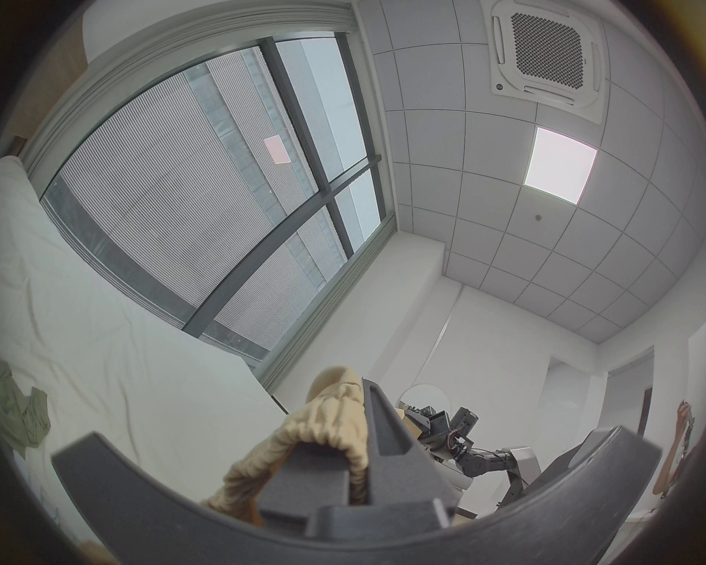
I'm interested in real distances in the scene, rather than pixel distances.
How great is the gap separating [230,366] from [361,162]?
7.756ft

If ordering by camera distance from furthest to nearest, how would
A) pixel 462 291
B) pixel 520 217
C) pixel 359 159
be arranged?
1. pixel 462 291
2. pixel 359 159
3. pixel 520 217

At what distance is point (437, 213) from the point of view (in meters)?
2.246

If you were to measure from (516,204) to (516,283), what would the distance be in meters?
1.281

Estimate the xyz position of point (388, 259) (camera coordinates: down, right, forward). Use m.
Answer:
(-0.328, 0.494, 2.607)

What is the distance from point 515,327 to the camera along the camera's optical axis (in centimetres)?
234.6

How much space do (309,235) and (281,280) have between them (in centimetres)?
52.0

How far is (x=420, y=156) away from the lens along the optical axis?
176.2cm

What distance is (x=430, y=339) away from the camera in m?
2.579

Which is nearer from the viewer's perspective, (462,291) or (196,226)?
(196,226)

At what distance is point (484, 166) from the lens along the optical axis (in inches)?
56.09

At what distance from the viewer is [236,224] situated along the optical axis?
125.0 centimetres

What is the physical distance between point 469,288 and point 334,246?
2326 millimetres

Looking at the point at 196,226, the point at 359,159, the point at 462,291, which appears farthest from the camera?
the point at 462,291

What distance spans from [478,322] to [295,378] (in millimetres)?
2668

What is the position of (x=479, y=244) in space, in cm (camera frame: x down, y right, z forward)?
(-51.1, 165.2, 218.7)

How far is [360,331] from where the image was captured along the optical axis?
2.103 m

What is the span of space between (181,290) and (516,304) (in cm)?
411.9

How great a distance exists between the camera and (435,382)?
2.256 metres

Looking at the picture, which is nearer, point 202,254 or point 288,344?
point 202,254

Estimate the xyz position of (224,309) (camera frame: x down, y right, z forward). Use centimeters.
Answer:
(21.2, -102.1, 132.8)

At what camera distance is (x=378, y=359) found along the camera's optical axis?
1948 millimetres

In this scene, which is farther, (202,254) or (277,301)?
(277,301)
